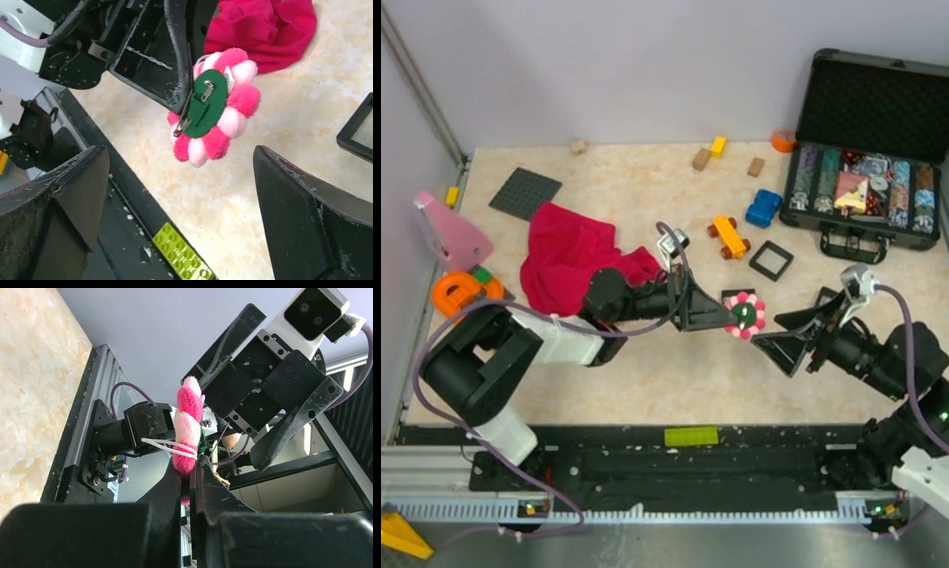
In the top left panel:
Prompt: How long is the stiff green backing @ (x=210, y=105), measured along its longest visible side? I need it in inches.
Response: Approx. 1.6 inches

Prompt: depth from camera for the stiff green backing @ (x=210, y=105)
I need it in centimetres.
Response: Approx. 17.5 centimetres

